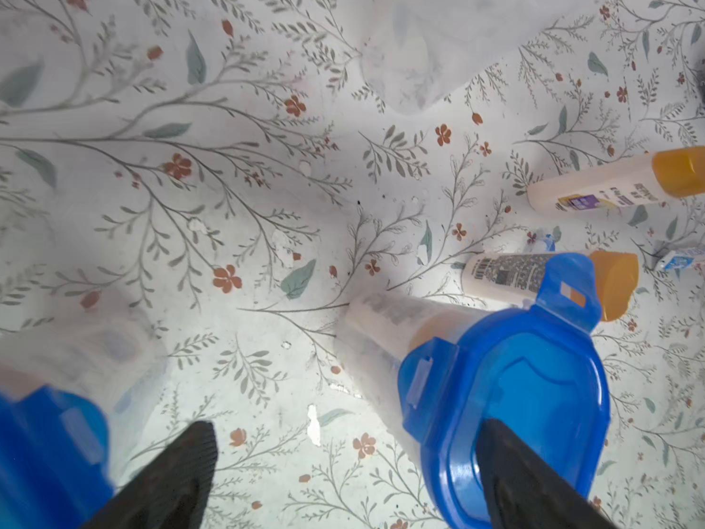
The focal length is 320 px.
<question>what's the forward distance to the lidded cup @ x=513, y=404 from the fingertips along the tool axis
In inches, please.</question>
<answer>About 0.8 inches, forward only.</answer>
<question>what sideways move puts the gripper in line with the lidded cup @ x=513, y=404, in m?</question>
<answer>Probably 0.058 metres to the right.</answer>
